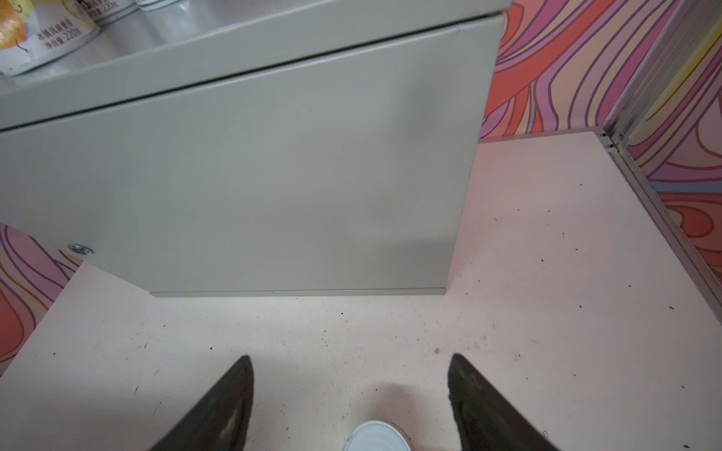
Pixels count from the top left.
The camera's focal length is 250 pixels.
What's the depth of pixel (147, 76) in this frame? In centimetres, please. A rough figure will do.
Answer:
about 15 cm
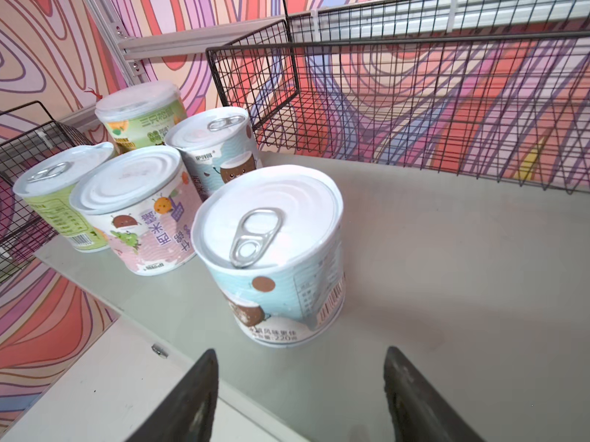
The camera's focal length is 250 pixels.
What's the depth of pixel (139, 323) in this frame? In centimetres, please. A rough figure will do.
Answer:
about 16 cm
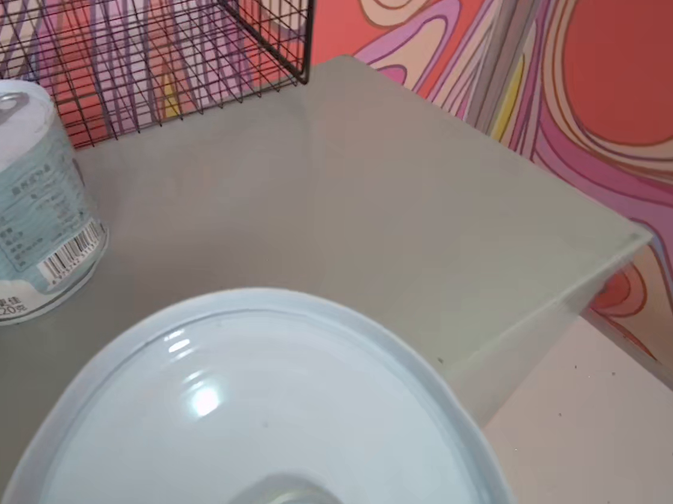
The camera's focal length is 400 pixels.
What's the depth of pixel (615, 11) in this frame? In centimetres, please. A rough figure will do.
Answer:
about 52 cm
